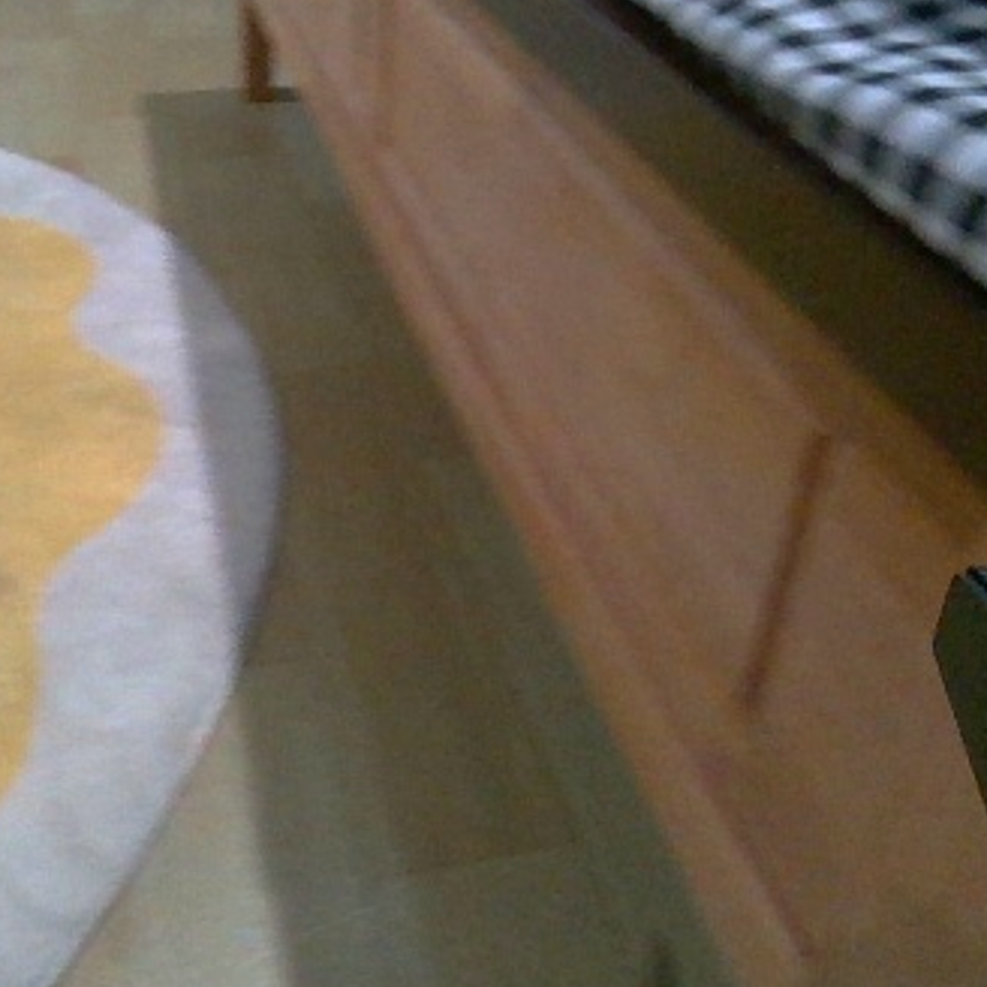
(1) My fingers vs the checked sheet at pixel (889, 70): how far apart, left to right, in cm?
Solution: 12.7 centimetres to the right
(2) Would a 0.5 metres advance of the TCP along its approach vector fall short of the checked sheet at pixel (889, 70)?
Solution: no
